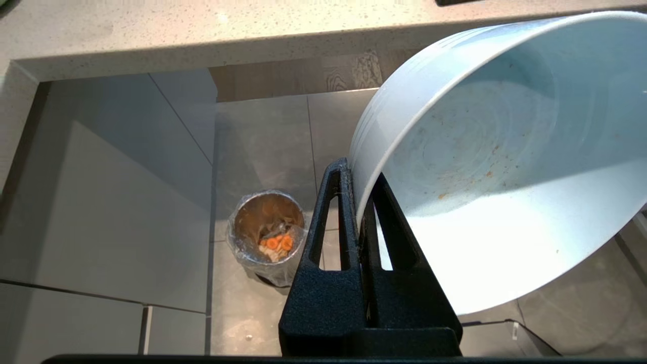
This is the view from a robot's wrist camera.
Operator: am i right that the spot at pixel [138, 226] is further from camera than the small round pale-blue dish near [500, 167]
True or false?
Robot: true
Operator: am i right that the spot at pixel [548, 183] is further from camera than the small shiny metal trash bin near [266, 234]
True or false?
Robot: false
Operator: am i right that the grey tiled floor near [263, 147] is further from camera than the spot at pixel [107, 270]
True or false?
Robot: true
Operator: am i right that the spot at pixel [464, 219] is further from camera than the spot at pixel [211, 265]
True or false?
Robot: false
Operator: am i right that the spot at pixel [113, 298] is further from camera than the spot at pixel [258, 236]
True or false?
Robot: false
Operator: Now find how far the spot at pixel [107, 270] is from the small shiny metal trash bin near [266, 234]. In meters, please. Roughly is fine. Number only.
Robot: 0.59
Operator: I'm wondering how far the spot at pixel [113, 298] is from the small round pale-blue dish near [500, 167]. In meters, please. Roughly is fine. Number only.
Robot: 0.60
